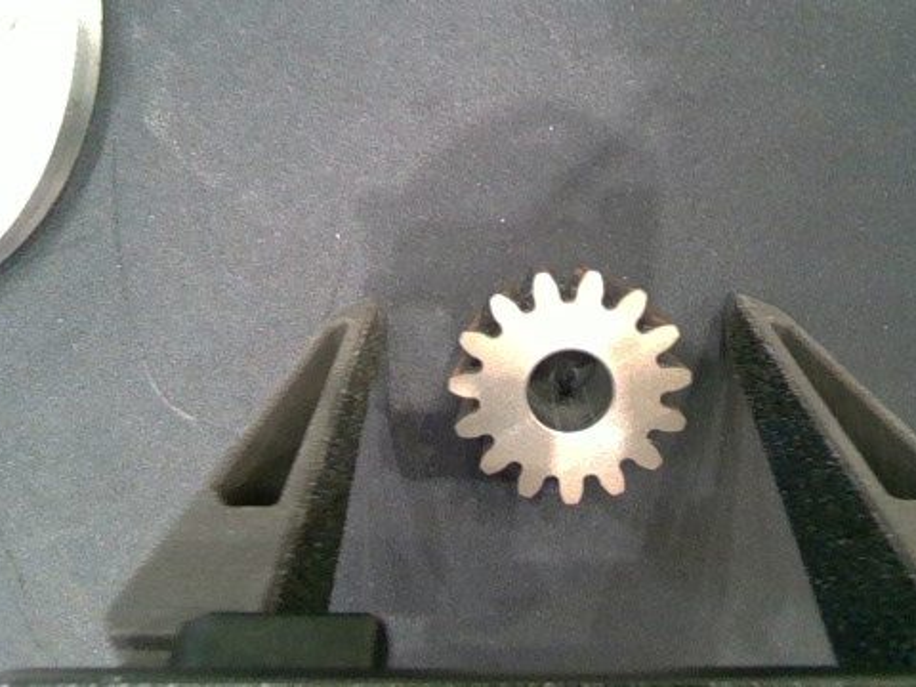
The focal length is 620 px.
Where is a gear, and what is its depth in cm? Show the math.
Pixel: (567, 373)
Edge pixels: (553, 475), (590, 272)
Span in pixels = √((590 - 553)² + (475 - 272)²) = 206 px
Real span ≈ 3.7 cm
Depth = focal length · real span / span in pixels = 620 · 3.7 / 206 = 11.1 cm
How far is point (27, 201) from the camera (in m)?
0.122
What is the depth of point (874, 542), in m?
0.073
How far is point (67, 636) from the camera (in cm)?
15.0
